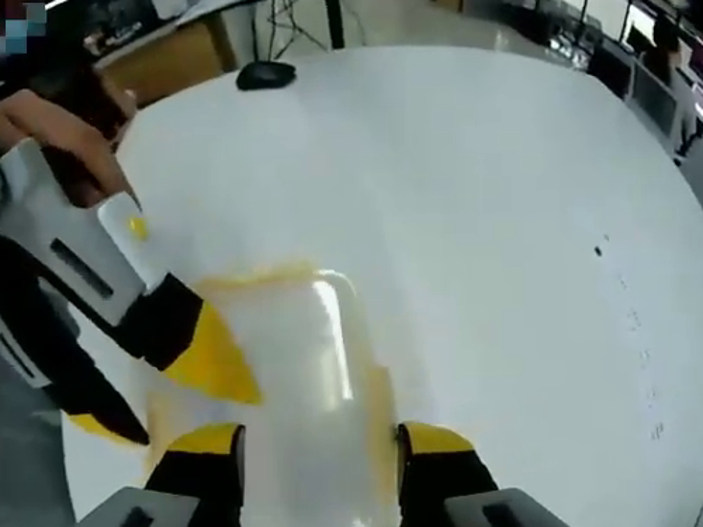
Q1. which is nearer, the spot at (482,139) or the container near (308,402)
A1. The container near (308,402)

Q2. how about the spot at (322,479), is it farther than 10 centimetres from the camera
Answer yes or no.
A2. Yes

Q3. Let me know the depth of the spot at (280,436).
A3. Approximately 17.2 centimetres

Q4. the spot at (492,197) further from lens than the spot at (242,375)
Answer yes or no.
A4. Yes

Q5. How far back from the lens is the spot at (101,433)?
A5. Approximately 9.8 centimetres

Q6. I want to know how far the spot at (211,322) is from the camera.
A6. Approximately 9.4 centimetres

